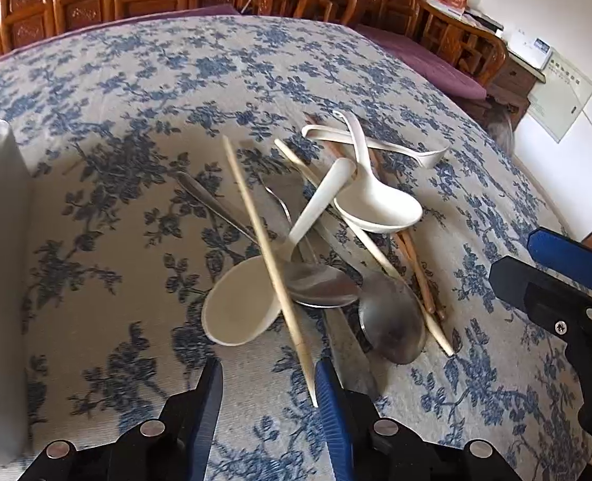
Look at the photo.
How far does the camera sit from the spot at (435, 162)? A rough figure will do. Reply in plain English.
Its depth is about 11 in.
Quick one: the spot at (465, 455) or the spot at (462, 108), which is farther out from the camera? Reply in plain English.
It's the spot at (462, 108).
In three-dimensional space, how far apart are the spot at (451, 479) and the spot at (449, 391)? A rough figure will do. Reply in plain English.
~4 in
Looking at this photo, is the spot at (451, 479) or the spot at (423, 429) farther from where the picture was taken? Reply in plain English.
The farther one is the spot at (423, 429).
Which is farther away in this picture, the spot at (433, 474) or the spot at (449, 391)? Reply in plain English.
My answer is the spot at (449, 391).
